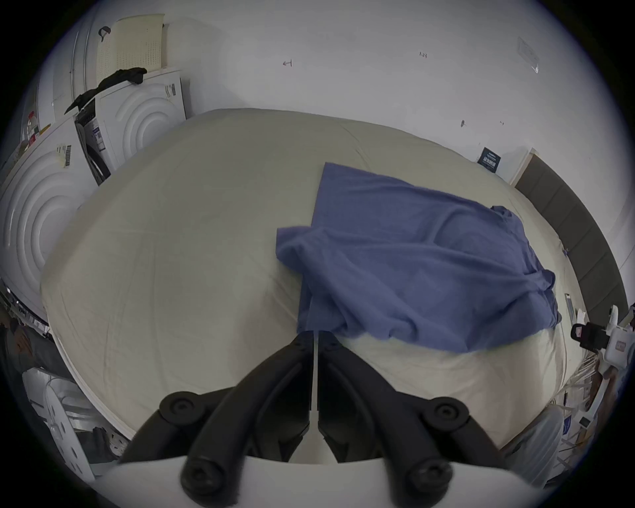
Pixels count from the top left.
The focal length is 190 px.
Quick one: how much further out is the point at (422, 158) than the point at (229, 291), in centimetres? 31.9
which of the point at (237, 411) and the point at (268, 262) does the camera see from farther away point at (268, 262)
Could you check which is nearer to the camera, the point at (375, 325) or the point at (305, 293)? point at (375, 325)
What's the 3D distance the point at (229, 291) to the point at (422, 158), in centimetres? 64.7
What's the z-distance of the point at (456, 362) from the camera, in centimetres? 15.3
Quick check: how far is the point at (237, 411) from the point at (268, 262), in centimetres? 17.5
